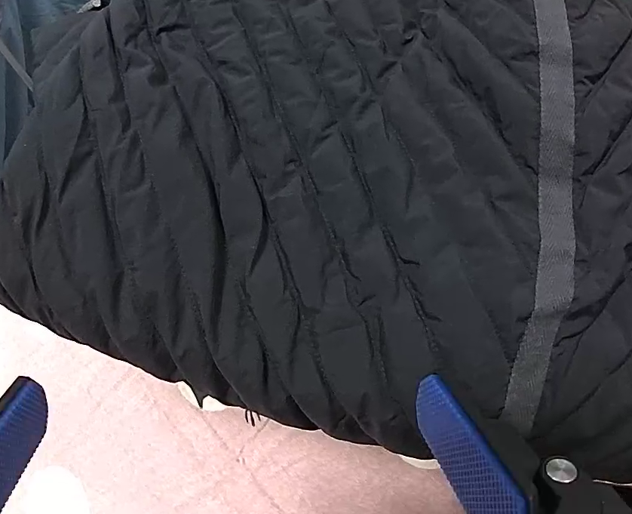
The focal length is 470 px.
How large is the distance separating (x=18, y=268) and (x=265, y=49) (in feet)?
0.576

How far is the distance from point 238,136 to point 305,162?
36 mm

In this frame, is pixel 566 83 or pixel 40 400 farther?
pixel 566 83

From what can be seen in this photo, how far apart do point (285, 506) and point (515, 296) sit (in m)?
0.305

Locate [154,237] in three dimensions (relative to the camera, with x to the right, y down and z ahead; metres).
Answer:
(-0.074, -0.009, 0.203)

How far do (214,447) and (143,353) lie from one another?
235mm

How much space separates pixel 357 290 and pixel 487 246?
0.064m

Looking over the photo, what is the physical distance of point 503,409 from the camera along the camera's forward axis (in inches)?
7.65

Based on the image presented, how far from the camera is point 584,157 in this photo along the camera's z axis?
20.1 cm

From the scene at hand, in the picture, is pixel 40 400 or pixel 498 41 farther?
pixel 498 41

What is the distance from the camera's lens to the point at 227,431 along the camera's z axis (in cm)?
41.4

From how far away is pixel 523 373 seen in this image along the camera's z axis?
0.192 metres

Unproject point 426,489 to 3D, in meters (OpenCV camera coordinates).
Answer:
(0.109, 0.210, 0.380)

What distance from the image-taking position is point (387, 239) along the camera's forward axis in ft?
0.698

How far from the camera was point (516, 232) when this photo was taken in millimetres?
203

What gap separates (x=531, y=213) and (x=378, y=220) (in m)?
0.076

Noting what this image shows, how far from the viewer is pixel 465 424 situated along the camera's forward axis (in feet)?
0.302

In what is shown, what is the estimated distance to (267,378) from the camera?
0.214m

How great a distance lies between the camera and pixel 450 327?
7.82 inches

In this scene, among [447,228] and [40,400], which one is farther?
[447,228]

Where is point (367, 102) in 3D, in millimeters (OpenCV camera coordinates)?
(28, -78, 228)
